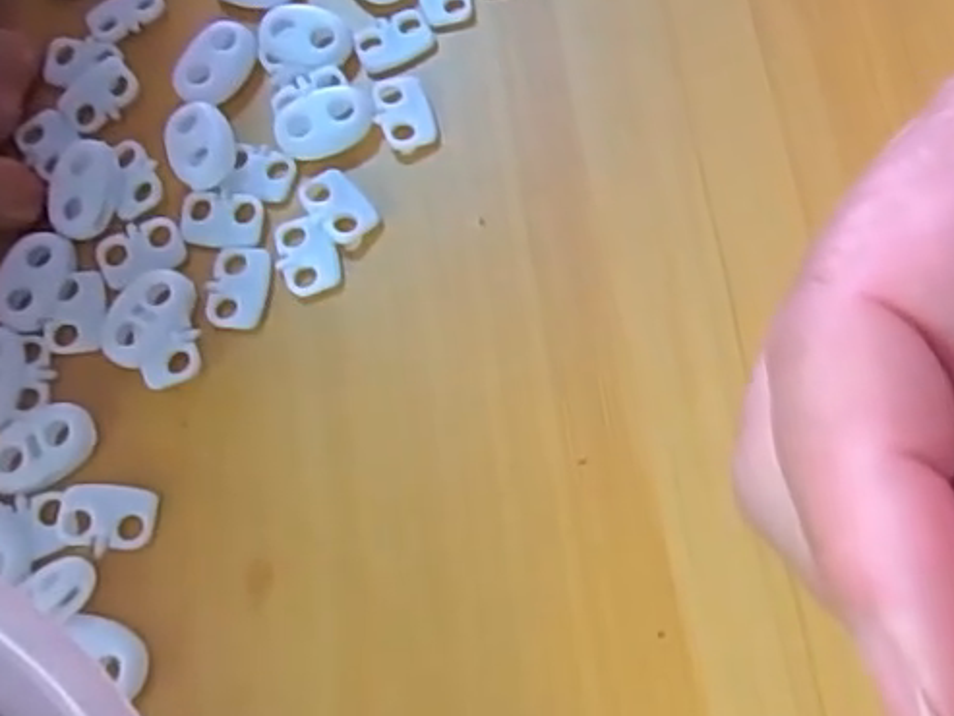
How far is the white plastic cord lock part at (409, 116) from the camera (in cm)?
24.8
